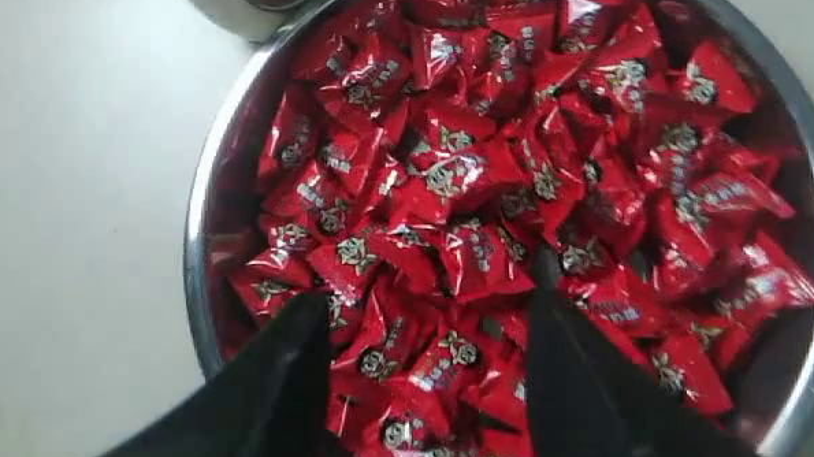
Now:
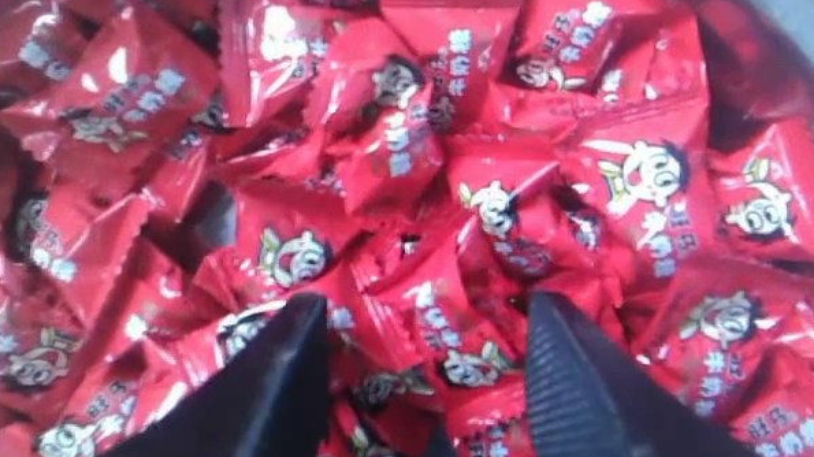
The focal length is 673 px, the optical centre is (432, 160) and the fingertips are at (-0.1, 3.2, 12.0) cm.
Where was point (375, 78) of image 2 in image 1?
[488, 41]
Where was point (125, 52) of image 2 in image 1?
[372, 53]
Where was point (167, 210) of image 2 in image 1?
[389, 141]
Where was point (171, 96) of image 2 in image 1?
[393, 72]
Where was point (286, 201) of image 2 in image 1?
[451, 114]
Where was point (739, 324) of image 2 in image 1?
[691, 144]
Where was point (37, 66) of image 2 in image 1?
[333, 69]
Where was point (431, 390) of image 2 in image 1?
[536, 207]
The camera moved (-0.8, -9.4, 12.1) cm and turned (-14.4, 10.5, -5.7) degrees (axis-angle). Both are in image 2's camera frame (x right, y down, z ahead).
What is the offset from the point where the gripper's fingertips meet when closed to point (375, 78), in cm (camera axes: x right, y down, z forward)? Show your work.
Same point in image 1: (488, 41)
Lens distortion: small
Without the rotation = (488, 41) rotated by (14.4, -10.5, 5.7) degrees = (385, -145)
Parallax in y = -145 − 78 = -223 px
Pixels from centre = -145 − 160 = -305 px
Depth = (focal length × move down − pixels from centre × move ahead) / parallax = (673 × (-9.4) − (-305) × 12.1) / (-223) = (-6326.2 − (-3690.5)) / (-223) = -2635.7 / (-223) = 11.8 cm
Right of the camera = (x − centre x) × depth / focal length = (375 − 432) × 11.8 / 673 = -1.0 cm
Down from the camera = (y − centre y) × depth / focal length = (78 − 160) × 11.8 / 673 = -1.4 cm
Offset = (right, down, depth) − fingertips = (-1.0, -1.4, 11.8) − (-0.1, 3.2, 12.0) = (-0.9, -4.6, -0.2) cm
Between the fingers? no
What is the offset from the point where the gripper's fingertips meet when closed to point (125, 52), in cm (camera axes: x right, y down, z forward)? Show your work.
Same point in image 1: (372, 53)
Lens distortion: small
Without the rotation = (372, 53) rotated by (14.4, -10.5, 5.7) degrees = (255, -152)
Parallax in y = -152 − 52 = -204 px
Pixels from centre = -152 − 160 = -312 px
Depth = (focal length × move down − pixels from centre × move ahead) / parallax = (673 × (-9.4) − (-312) × 12.1) / (-204) = (-6326.2 − (-3775.2)) / (-204) = -2551 / (-204) = 12.5 cm
Right of the camera = (x − centre x) × depth / focal length = (125 − 432) × 12.5 / 673 = -5.7 cm
Down from the camera = (y − centre y) × depth / focal length = (52 − 160) × 12.5 / 673 = -2.0 cm
Offset = (right, down, depth) − fingertips = (-5.7, -2.0, 12.5) − (-0.1, 3.2, 12.0) = (-5.6, -5.2, 0.5) cm
Between the fingers? no
